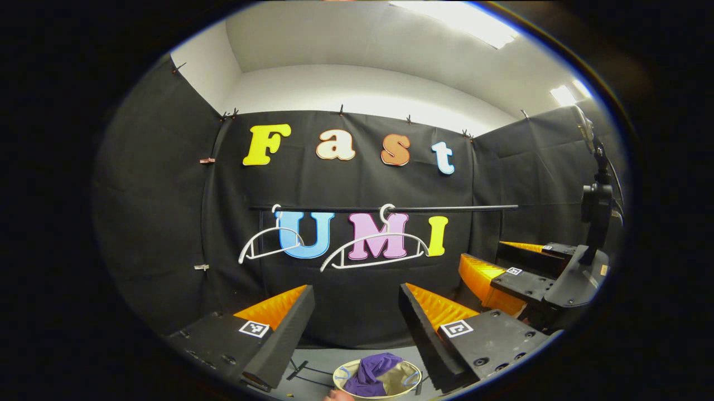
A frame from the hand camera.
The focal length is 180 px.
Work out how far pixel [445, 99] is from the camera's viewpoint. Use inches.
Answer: 56.6 inches, roughly.
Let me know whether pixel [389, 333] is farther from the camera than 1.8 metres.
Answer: nope
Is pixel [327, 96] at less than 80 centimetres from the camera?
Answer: nope
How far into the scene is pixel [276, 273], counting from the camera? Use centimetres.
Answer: Approximately 86.3 centimetres.
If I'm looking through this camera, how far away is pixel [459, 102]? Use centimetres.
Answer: About 145.0 centimetres from the camera.
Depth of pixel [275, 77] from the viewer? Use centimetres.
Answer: About 127.8 centimetres.
